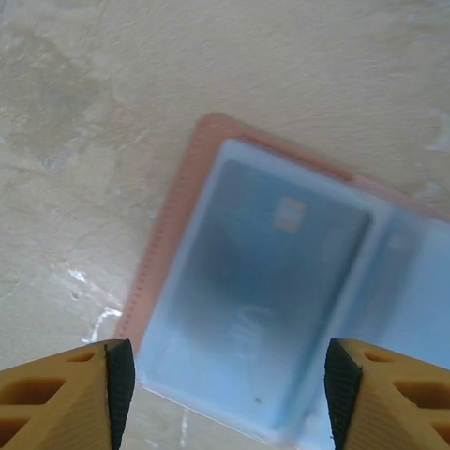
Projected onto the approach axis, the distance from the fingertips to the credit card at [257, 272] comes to 40 millimeters.
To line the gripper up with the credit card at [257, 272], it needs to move 10 millimeters to the right.
